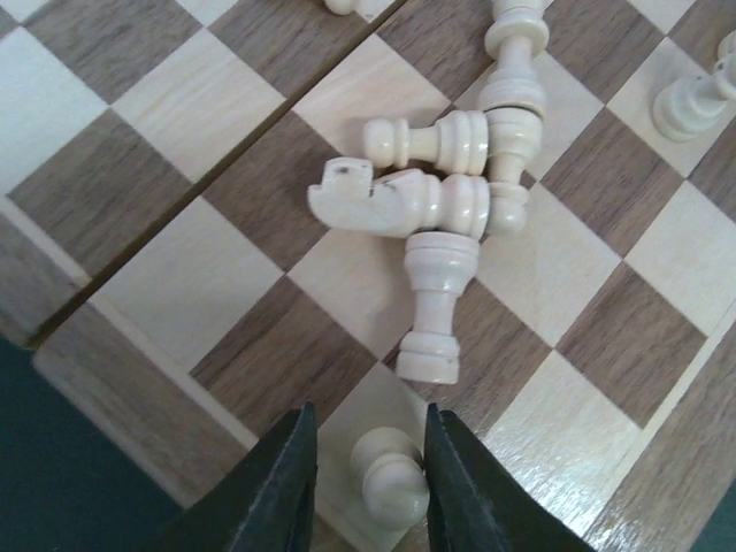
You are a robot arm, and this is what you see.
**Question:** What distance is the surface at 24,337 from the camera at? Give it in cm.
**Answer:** 9.7

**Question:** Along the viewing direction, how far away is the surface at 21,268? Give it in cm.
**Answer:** 9.8

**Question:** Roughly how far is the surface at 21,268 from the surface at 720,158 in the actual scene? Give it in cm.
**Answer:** 17.8

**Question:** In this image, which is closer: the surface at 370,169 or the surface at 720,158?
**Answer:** surface at 370,169

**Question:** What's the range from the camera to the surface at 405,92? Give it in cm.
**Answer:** 11.5

